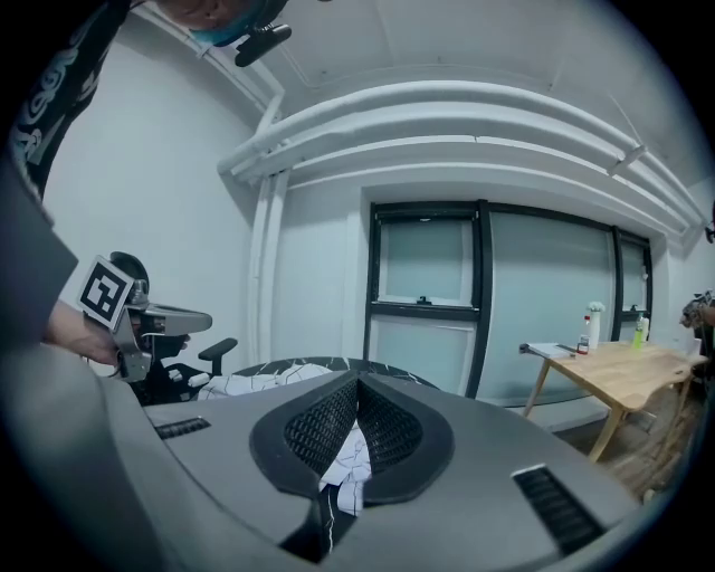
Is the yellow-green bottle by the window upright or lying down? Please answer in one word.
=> Upright
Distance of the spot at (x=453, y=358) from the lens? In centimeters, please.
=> 118.1 centimeters
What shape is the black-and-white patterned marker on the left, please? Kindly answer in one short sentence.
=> The marker is square.
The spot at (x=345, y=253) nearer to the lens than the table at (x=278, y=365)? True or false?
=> false
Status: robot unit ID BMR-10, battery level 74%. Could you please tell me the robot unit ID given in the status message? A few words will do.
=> Unit ID BMR-10
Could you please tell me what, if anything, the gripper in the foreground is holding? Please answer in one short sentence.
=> The gripper does not appear to be holding anything.
